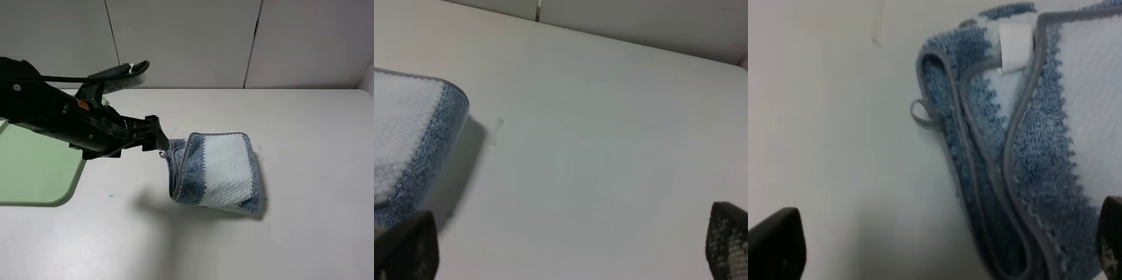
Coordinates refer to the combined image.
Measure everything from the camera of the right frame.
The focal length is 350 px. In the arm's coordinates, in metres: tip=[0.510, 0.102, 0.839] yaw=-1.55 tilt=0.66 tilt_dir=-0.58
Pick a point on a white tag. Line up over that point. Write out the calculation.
White tag: pixel (1014, 47)
Where the gripper would land: (871, 209)
Gap right in the picture ≈ 0.082 m
Gap up in the picture ≈ 0.104 m
Picture right, in the arm's axes = (cos(yaw), sin(yaw)) = (cos(-1.55), sin(-1.55)) = (0.021, -1.000)
Picture up, in the arm's axes = (-sin(yaw), cos(yaw)) = (1.000, 0.021)
Move = gap right × picture right + gap up × picture up = 0.082 × (0.021, -1.000) + 0.104 × (1.000, 0.021) = (0.106, -0.080) m
Target = tip + move = (0.510, 0.102) + (0.106, -0.080) = (0.616, 0.022) m
Length of the move = √(0.106² + (-0.080)²) = 0.133 m
Lined up already (within 0.02 m)? 0.133 ≥ 0.02, so no
